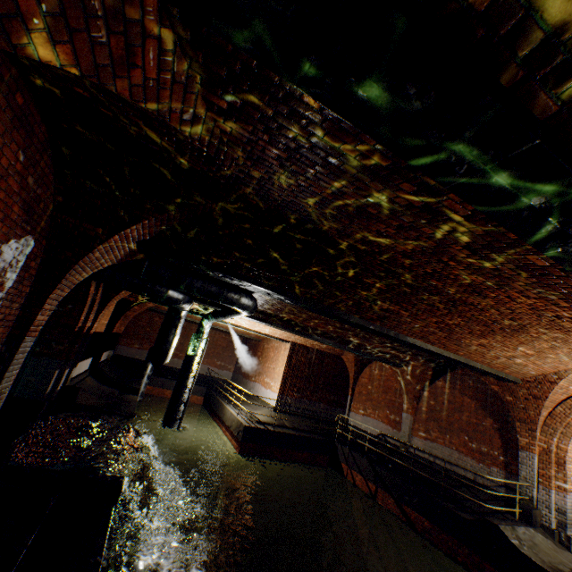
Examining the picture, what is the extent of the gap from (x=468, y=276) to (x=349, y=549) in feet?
44.2

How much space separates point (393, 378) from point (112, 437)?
13.3 metres

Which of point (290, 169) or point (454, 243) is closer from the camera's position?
point (290, 169)

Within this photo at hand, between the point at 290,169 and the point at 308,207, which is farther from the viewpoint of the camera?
the point at 308,207

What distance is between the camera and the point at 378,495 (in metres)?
11.5

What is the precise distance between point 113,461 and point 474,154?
9.73m

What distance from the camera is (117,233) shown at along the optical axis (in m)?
4.54

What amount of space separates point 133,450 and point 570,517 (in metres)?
21.5

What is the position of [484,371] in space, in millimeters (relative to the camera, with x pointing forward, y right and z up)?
(8977, 6242, -2679)

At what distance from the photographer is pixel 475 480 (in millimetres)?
10656

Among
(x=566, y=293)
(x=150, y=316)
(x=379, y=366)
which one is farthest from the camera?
(x=150, y=316)

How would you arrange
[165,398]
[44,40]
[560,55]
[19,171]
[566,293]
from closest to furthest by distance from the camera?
[560,55], [44,40], [19,171], [566,293], [165,398]

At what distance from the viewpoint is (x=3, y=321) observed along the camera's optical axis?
4.03m

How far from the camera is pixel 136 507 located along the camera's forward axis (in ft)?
41.2

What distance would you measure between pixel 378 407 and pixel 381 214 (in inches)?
605

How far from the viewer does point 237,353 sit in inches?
1006

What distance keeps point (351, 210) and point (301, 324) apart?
8298mm

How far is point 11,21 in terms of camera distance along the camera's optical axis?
1373 millimetres

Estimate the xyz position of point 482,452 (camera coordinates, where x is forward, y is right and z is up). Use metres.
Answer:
(10.78, 7.40, -6.28)

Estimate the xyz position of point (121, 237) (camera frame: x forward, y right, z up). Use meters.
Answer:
(4.74, -2.72, 0.81)

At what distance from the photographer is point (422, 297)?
5.55 metres

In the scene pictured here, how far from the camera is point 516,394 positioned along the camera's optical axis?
9836mm

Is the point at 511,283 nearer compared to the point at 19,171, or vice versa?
the point at 19,171
